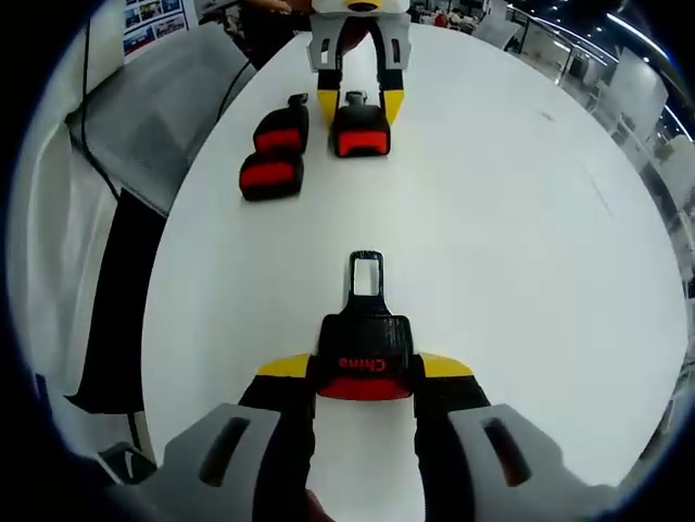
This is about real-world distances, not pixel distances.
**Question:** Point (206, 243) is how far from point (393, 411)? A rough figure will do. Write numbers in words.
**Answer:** Nineteen centimetres.

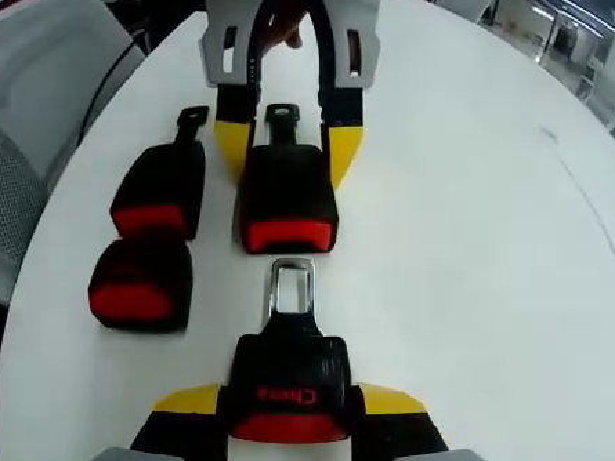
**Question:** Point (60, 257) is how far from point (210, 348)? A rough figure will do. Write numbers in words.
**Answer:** Thirteen centimetres.

